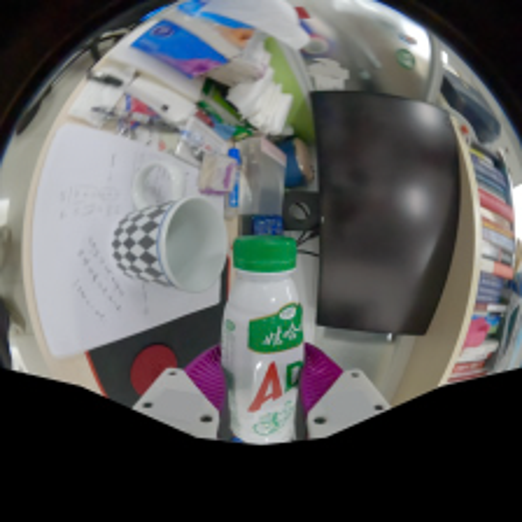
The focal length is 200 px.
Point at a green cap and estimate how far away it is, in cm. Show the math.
Pixel: (264, 255)
Opposite edges: (234, 254), (294, 254)
Apparent size = 294 - 234 = 60 px
Real size ≈ 3.0 cm
Distance = focal length * real size / apparent size = 200 * 3.0 / 60 = 10.0 cm
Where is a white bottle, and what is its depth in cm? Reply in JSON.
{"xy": [262, 334], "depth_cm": 9.5}
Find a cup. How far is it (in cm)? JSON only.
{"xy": [182, 243], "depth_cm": 19.5}
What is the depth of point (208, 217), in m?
0.177
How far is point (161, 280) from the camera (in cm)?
13.9
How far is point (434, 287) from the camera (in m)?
0.334
